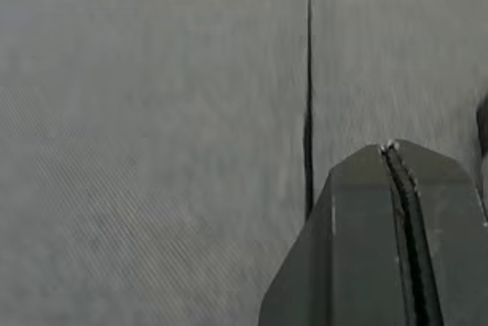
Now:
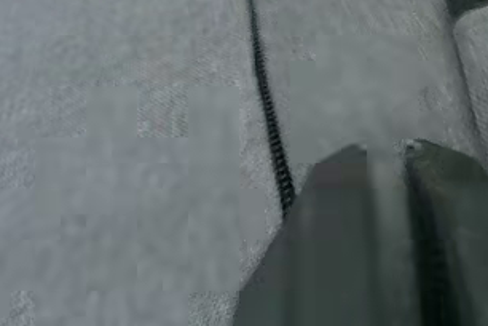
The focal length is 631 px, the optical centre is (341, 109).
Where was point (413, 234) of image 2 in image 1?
on the gripper
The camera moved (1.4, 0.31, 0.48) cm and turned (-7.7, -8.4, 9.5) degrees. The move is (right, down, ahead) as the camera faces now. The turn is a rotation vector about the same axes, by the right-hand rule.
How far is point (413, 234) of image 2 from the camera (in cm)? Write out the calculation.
In image 1: it moves with the camera, so can't triangulate
Estimated depth ≈ 7.3 cm
